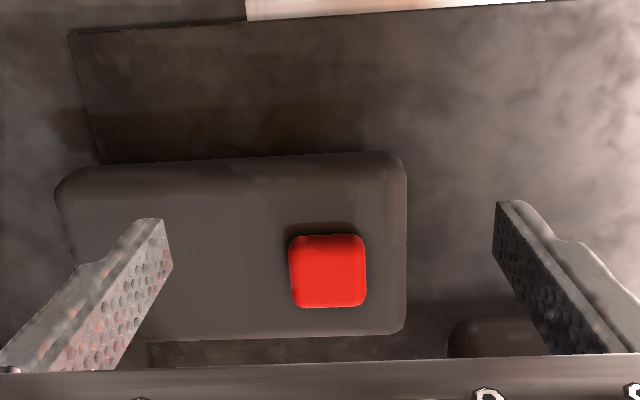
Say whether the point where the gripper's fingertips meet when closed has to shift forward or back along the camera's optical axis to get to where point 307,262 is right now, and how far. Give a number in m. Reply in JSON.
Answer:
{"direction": "forward", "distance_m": 0.167}

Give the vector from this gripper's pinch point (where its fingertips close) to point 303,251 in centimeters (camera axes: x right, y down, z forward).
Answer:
(-1.4, 2.3, 16.6)

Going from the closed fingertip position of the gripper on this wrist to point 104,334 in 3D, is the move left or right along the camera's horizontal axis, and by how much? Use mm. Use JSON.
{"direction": "left", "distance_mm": 56}

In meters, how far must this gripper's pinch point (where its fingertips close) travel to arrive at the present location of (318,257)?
0.168

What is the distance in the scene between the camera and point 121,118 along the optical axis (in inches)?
15.17

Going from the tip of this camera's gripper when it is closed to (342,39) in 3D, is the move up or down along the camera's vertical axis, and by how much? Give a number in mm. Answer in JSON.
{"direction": "up", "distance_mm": 131}

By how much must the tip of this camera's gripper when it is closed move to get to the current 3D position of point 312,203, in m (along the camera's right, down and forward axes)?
(-0.008, -0.010, 0.173)

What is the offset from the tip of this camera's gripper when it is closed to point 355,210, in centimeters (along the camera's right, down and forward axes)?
(2.2, -0.5, 17.4)

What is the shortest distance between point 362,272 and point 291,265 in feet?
0.165

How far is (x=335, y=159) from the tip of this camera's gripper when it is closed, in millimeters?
186

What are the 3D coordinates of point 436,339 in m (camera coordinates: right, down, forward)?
(0.113, 0.135, 0.463)

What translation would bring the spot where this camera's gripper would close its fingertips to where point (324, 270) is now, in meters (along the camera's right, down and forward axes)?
(0.000, 0.037, 0.169)

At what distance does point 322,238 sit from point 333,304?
50 millimetres

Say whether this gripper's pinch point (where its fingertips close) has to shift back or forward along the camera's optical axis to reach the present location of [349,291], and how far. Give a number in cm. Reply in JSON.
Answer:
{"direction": "forward", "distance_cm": 17.5}

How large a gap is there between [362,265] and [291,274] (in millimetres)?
51

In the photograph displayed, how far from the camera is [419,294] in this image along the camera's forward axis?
17.43 inches

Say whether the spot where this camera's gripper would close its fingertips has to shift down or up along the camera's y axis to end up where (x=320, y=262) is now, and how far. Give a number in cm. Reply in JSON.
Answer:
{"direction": "down", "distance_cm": 3.1}

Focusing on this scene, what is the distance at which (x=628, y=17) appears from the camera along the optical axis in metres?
0.342

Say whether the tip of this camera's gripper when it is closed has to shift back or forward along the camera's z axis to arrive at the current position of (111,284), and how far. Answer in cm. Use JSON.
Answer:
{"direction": "back", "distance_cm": 3.8}

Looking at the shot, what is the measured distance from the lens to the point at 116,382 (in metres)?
0.074
